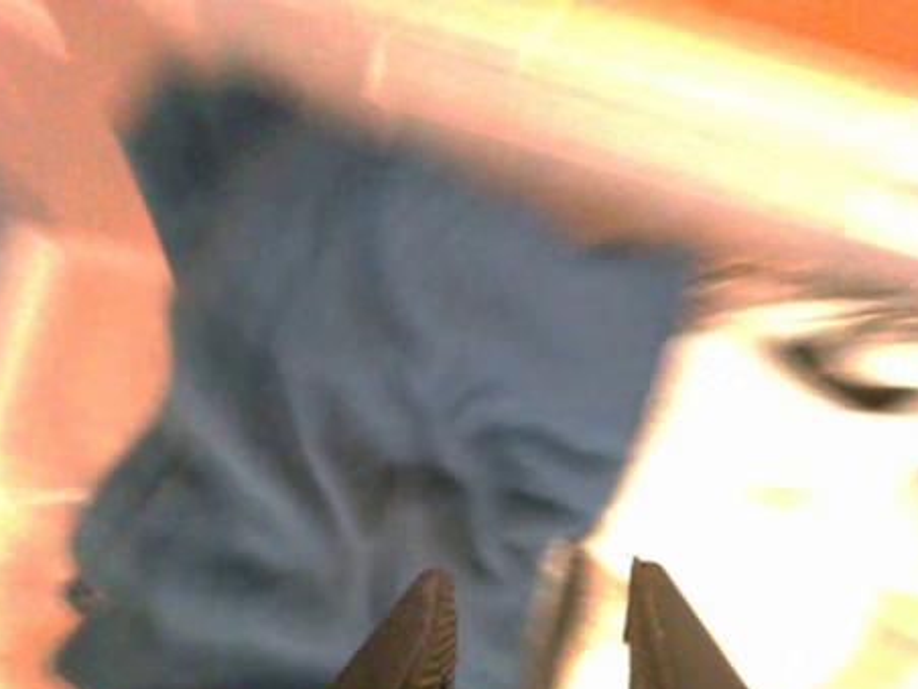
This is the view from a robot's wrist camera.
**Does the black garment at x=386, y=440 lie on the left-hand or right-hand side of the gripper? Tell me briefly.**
Should be left.

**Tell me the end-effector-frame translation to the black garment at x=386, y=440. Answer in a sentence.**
Move the gripper 4.7 centimeters left, 5.3 centimeters down and 13.4 centimeters forward.

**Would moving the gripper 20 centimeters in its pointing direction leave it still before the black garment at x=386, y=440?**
No.

